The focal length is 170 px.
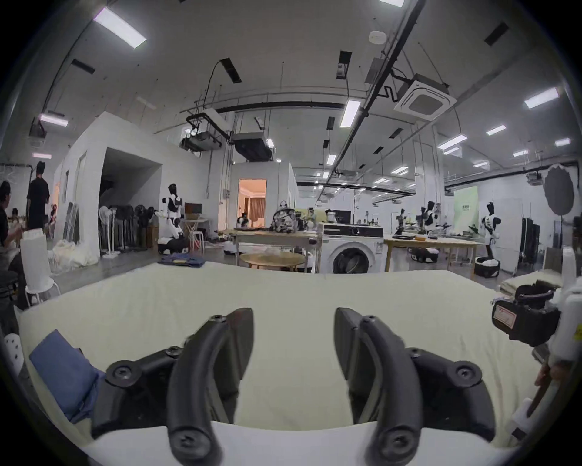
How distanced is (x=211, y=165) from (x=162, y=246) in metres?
3.916

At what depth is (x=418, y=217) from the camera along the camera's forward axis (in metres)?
4.465

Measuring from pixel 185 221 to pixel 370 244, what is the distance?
446.8 centimetres

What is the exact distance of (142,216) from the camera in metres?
3.357

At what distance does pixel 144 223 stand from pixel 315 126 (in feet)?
24.908

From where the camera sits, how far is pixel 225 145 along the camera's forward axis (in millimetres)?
5671

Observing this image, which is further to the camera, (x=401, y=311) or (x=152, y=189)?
(x=152, y=189)

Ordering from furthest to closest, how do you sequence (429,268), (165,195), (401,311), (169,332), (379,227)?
(165,195) > (429,268) > (379,227) > (401,311) > (169,332)

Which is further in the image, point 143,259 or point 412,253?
point 412,253

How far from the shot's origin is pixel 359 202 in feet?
25.863

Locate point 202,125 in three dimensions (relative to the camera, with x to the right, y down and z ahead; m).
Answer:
(-2.957, -3.634, 4.564)

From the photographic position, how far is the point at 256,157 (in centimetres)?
604.2

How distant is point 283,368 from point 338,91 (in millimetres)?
5272

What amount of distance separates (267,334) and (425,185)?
7326 millimetres

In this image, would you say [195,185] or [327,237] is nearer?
[327,237]

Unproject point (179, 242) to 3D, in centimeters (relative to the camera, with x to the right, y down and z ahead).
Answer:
(-233.8, 19.6, 314.9)

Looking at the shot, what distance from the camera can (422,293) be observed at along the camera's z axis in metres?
0.643

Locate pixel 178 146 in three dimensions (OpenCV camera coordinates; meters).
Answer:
(-3.910, -3.050, 4.698)

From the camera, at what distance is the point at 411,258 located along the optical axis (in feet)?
13.584

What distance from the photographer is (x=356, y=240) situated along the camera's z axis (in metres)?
1.465

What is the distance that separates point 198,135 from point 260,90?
2397mm

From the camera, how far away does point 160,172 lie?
3775mm

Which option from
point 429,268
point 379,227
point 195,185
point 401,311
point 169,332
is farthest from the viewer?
point 195,185
